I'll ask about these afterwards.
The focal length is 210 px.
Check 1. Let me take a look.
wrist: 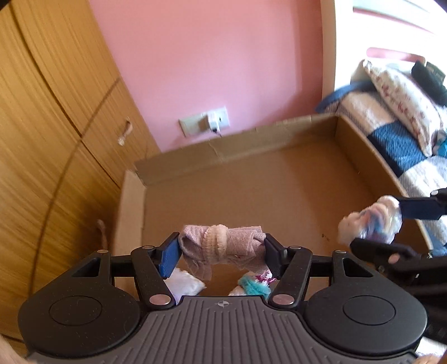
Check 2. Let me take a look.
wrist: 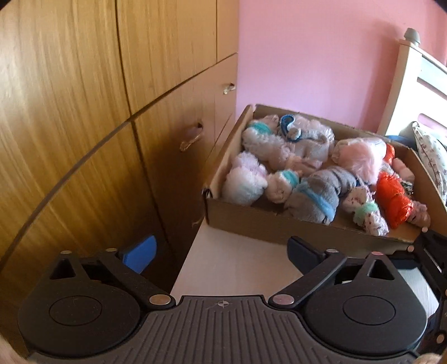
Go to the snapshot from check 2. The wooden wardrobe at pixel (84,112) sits 0.15 m from the camera.
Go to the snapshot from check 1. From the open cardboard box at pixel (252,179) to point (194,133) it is 0.53 m.
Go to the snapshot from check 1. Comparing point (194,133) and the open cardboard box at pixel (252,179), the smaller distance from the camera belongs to the open cardboard box at pixel (252,179).
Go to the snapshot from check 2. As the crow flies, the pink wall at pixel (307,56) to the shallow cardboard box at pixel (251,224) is 0.69 m.
